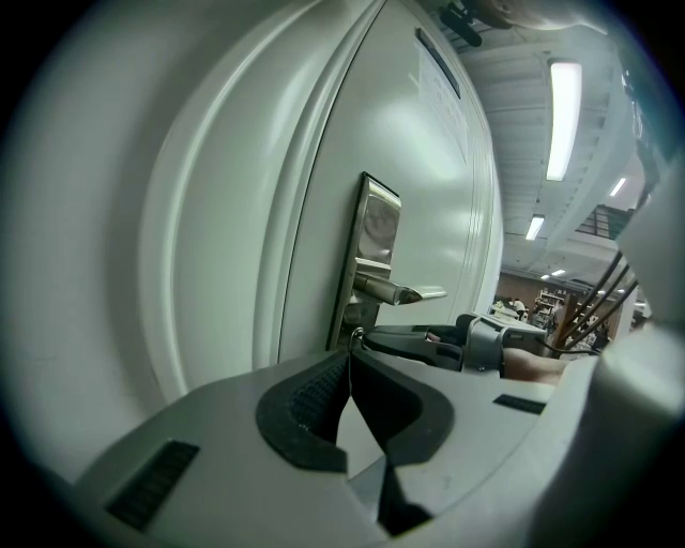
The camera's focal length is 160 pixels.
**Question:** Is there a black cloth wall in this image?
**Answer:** no

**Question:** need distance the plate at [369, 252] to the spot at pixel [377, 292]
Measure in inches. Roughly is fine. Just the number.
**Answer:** 2

